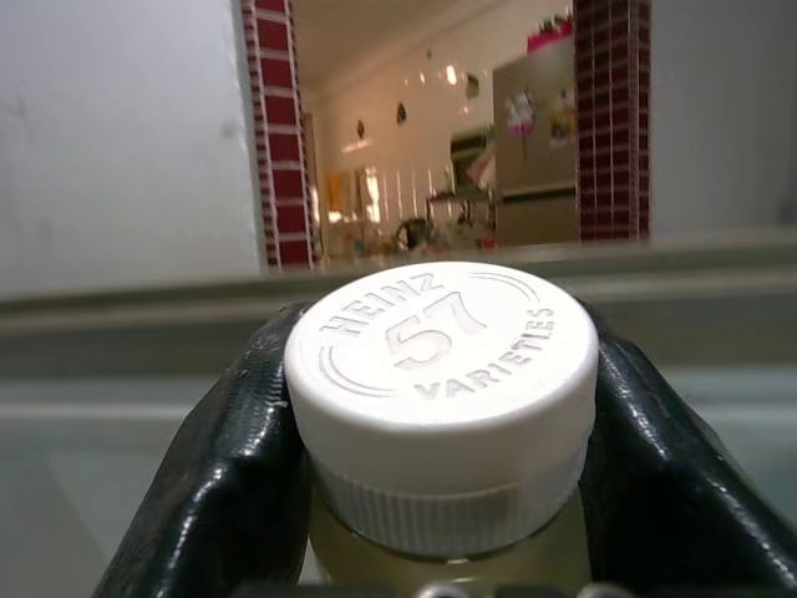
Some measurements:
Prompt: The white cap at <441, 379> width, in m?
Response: It's about 0.036 m across.

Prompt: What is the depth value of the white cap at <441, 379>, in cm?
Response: The depth is 6.0 cm.

